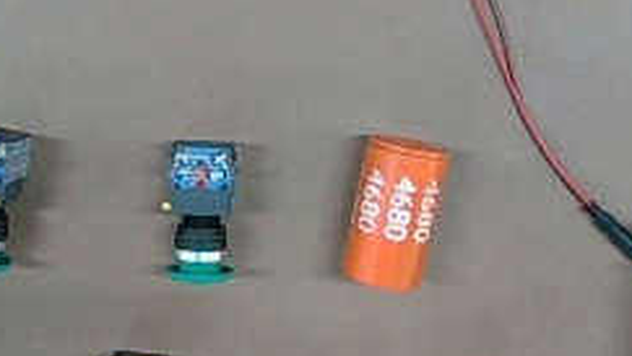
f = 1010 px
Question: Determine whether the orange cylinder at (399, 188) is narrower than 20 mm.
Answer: No.

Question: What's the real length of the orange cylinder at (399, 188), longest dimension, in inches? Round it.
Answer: Roughly 3 in.

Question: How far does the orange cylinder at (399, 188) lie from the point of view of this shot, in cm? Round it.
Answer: Roughly 54 cm.

